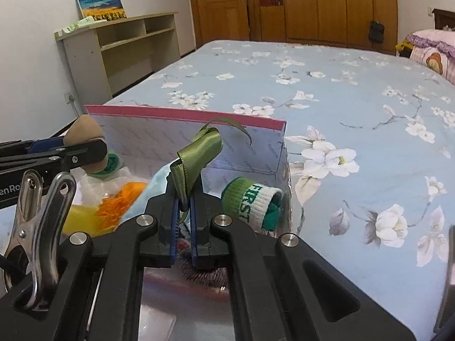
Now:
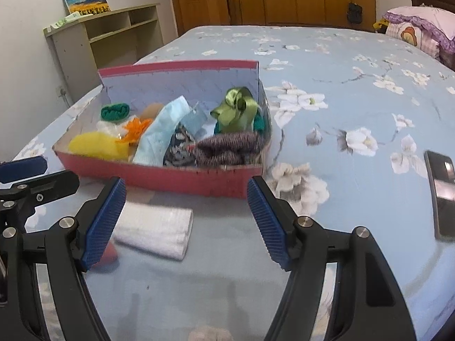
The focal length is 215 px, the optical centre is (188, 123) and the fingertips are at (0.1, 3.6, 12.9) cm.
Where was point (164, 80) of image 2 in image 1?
[162, 128]
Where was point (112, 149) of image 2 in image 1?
[89, 227]
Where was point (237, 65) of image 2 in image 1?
[256, 124]
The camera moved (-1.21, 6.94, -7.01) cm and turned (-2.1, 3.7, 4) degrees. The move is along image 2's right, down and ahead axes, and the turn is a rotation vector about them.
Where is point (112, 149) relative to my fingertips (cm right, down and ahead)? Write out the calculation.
Match in image 1: (89, 227)
Lens distortion: too large to triangulate
Depth by eye ≈ 24.2 cm
Right of the camera ≈ -9.0 cm
Down from the camera ≈ 3.1 cm
From the fingertips = (right, down, depth) - fingertips = (-9.0, 3.1, 24.2) - (0.1, 3.6, 12.9) = (-9.1, -0.5, 11.3) cm
Would closing now pinch that exact spot? no
